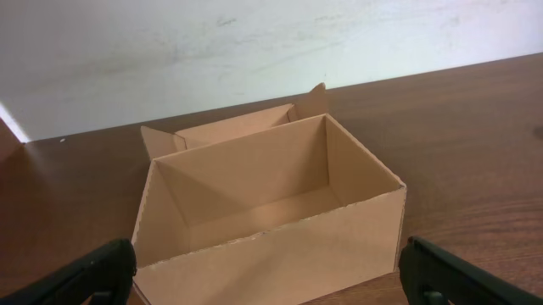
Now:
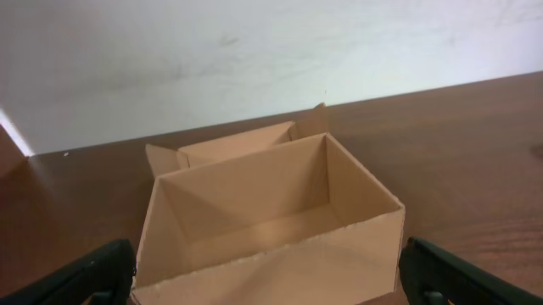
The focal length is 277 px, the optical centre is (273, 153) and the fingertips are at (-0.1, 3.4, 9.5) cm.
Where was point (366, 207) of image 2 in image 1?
[367, 187]
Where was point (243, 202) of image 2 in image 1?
[242, 184]
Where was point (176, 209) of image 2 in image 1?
[174, 192]
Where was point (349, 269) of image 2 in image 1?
[348, 249]
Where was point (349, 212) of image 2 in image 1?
[349, 193]
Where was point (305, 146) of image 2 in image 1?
[304, 127]
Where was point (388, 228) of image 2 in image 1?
[389, 207]
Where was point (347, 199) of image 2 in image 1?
[347, 180]
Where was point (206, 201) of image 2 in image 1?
[204, 183]
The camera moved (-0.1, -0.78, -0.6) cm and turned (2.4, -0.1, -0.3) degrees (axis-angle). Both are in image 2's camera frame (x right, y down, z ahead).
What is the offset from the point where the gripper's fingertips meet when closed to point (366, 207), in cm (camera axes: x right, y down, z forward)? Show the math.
Same point in image 1: (367, 187)
Lens distortion: small
Without the rotation = (367, 187) rotated by (-2.4, 0.1, 0.3) degrees = (368, 199)
Shift in y = 199 - 207 = -8 px, too small to triangulate
Depth by eye ≈ 25.7 cm
Right of the camera = (x - centre x) × depth / focal length = (366 - 273) × 25.7 / 277 = 8.6 cm
Down from the camera = (y - centre y) × depth / focal length = (207 - 153) × 25.7 / 277 = 5.0 cm
From the fingertips = (right, down, depth) - fingertips = (8.6, 5.0, 25.7) - (-0.1, 3.4, 9.5) = (8.7, 1.6, 16.2) cm
Between the fingers? no
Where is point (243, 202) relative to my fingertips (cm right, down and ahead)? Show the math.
Same point in image 1: (242, 184)
Lens distortion: small
Without the rotation = (242, 184) rotated by (-2.4, 0.1, 0.3) degrees = (242, 196)
Shift in y = 196 - 202 = -6 px, too small to triangulate
Depth by eye ≈ 32.6 cm
Right of the camera = (x - centre x) × depth / focal length = (243 - 273) × 32.6 / 277 = -3.5 cm
Down from the camera = (y - centre y) × depth / focal length = (202 - 153) × 32.6 / 277 = 5.8 cm
From the fingertips = (right, down, depth) - fingertips = (-3.5, 5.8, 32.6) - (-0.1, 3.4, 9.5) = (-3.4, 2.4, 23.1) cm
Between the fingers? no
